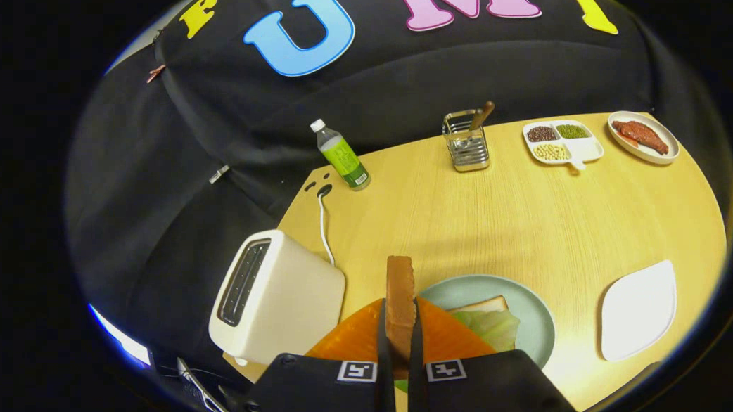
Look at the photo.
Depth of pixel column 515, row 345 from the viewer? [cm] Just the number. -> 16.2
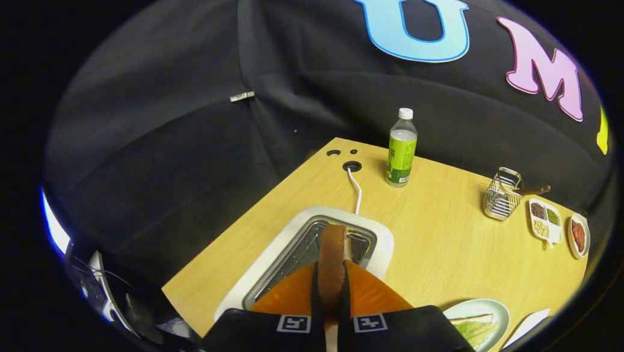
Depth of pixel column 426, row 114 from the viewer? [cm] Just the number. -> 48.8
